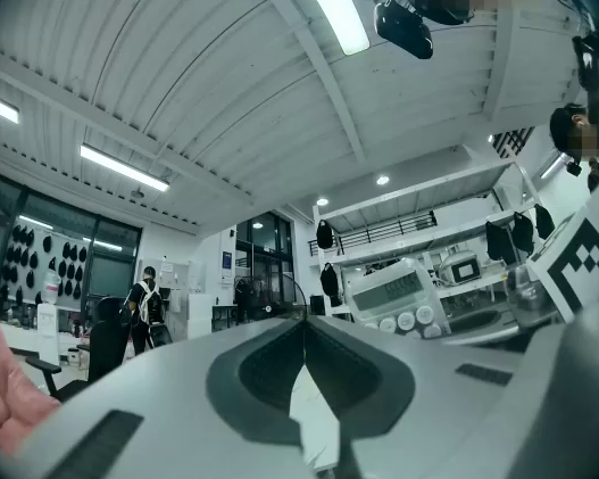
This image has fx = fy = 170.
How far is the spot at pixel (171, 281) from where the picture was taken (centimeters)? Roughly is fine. 269
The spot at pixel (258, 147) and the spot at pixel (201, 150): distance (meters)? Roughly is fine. 0.72
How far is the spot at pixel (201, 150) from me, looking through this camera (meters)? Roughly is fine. 1.83
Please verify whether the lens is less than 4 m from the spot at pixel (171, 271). yes
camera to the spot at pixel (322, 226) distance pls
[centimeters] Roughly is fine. 148
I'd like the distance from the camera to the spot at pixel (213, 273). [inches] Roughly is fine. 153
